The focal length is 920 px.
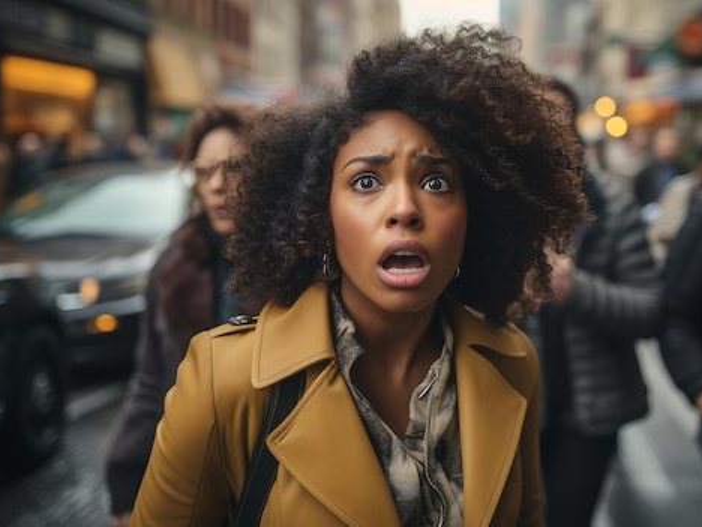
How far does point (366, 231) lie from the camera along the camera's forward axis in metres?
1.74

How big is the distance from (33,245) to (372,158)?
6.88 metres

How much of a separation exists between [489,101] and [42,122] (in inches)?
778

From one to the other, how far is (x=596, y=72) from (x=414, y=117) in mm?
66850

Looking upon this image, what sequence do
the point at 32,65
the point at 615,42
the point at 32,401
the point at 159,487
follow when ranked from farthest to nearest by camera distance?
1. the point at 615,42
2. the point at 32,65
3. the point at 32,401
4. the point at 159,487

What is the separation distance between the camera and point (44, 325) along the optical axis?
6184 mm

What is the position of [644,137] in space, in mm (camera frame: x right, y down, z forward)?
(6729, -2891, 21060)

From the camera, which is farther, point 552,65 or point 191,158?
point 552,65

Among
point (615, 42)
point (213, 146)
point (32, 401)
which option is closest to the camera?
point (213, 146)

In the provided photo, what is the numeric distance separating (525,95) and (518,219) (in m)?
0.28

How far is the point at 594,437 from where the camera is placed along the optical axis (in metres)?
3.21

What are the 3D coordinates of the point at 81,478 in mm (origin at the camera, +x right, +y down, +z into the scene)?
(-1620, 1291, 5555)

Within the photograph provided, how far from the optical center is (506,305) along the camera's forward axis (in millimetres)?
2071

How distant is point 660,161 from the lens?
11.0 meters

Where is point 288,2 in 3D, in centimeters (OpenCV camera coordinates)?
(-393, -1650, 5823)

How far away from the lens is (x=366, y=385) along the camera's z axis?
1.88 m

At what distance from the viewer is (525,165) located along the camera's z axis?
1964 millimetres

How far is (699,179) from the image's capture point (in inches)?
257

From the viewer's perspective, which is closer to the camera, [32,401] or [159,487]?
[159,487]

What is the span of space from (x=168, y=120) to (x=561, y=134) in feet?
91.6

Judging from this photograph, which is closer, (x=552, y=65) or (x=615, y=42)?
(x=615, y=42)

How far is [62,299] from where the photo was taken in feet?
23.8

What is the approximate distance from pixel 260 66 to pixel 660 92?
26655mm
